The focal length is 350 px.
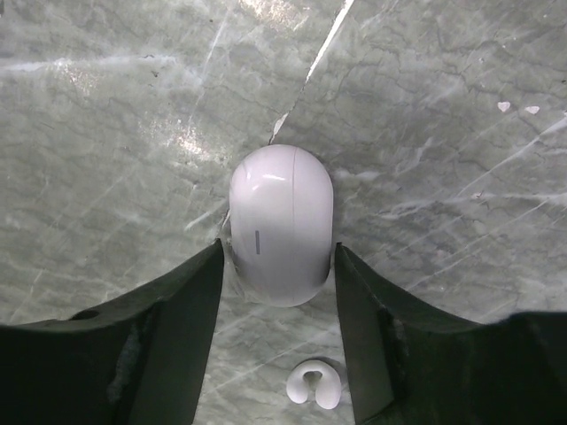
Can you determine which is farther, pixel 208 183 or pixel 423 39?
pixel 208 183

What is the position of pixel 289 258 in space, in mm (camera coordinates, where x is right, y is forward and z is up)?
(0, 131, -18)

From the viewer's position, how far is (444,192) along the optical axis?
14.3cm

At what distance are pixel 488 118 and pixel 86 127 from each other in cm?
16.0

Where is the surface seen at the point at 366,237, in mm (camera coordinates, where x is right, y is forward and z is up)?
(33, 153, -12)

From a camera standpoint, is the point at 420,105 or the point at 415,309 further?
the point at 420,105

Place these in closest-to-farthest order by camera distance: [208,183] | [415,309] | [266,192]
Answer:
[415,309]
[266,192]
[208,183]

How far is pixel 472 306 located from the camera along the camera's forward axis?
6.39 inches

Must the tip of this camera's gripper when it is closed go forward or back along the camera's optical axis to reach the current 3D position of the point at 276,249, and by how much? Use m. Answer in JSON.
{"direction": "back", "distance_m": 0.020}

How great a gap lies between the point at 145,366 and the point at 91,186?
108 mm

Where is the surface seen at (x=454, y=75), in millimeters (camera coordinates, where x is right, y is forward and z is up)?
(60, 127, 50)

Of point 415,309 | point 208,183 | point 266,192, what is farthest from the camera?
point 208,183

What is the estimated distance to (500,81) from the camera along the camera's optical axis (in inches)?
4.98

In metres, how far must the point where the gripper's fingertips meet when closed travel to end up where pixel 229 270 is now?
0.029

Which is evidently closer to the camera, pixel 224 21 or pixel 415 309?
pixel 415 309

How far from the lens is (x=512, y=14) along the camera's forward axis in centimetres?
11.9

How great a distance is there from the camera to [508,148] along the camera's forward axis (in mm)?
135

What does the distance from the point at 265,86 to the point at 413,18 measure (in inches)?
2.27

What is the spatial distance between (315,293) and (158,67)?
0.356ft

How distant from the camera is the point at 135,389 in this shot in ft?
0.222

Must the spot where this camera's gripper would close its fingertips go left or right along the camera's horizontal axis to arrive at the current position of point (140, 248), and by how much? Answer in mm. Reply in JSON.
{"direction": "left", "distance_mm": 65}

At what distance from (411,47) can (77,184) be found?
0.148 m

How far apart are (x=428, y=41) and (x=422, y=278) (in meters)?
0.099

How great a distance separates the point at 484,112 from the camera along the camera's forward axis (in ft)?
0.429

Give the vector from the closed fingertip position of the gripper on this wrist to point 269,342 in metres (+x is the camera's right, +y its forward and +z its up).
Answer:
(-0.005, 0.028, -0.049)

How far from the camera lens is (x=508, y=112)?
0.130 meters

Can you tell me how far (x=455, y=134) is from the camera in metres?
0.134
